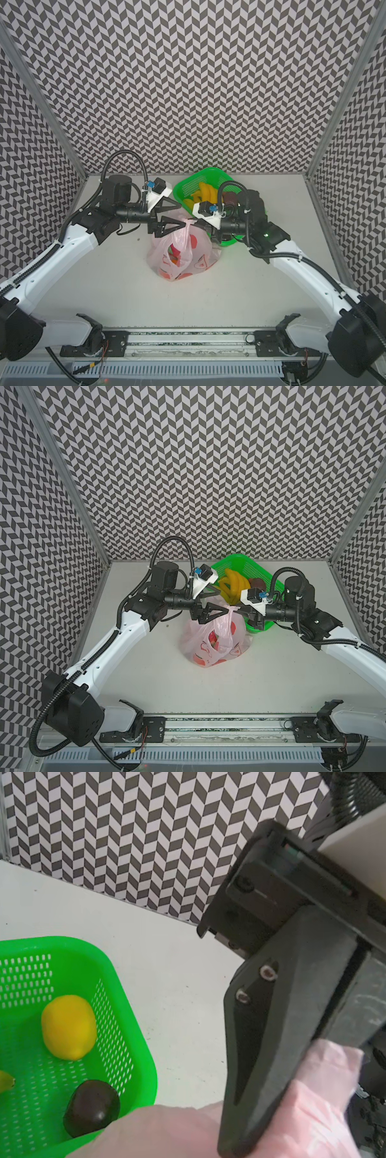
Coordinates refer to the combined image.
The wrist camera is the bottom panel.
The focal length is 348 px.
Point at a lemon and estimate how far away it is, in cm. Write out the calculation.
Pixel: (68, 1027)
Opposite edges: (42, 1032), (96, 1023)
Span in pixels = √((96 − 42)² + (1032 − 1023)²) = 55 px
Real span ≈ 6.4 cm
Distance = focal length × real span ÷ span in pixels = 348 × 6.4 ÷ 55 = 40.5 cm
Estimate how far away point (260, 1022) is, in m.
0.142
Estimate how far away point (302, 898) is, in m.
0.121
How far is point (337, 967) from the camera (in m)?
0.115
